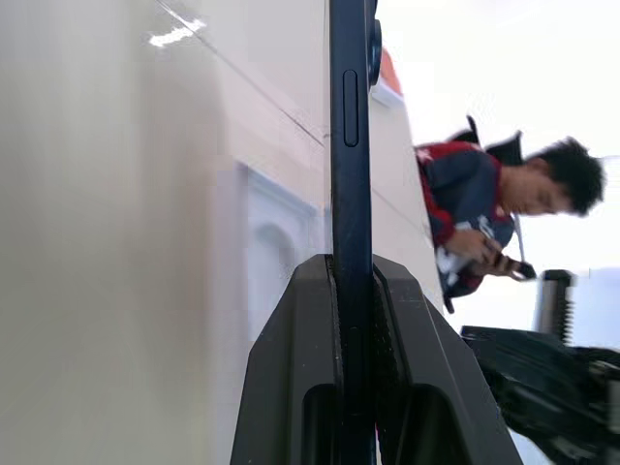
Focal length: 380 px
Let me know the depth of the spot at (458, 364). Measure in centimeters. 6.2 cm
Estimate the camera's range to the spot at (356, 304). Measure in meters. 0.078 m
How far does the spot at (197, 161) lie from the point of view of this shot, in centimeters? 20.5 cm
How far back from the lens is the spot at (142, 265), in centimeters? 16.0 cm
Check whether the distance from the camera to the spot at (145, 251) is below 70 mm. nope
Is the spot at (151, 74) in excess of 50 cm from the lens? nope
